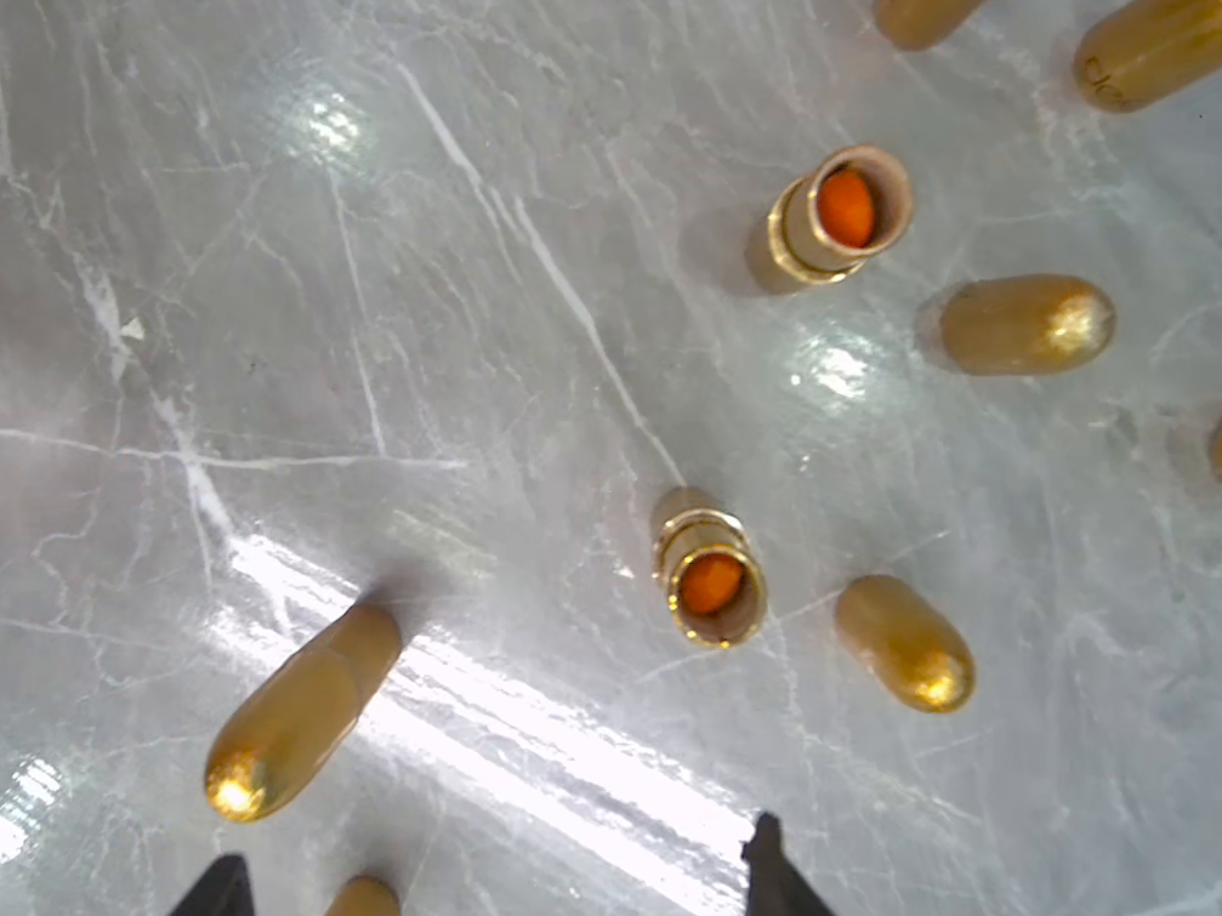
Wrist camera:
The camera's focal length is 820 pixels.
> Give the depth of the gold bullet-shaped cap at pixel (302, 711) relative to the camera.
15cm.
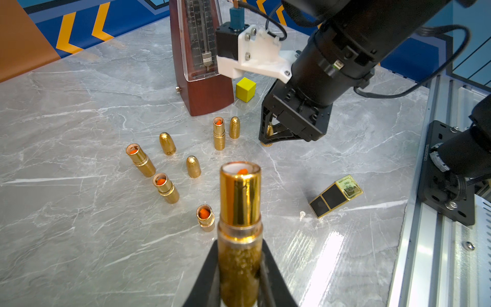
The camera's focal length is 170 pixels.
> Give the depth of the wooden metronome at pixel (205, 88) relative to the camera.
29cm.
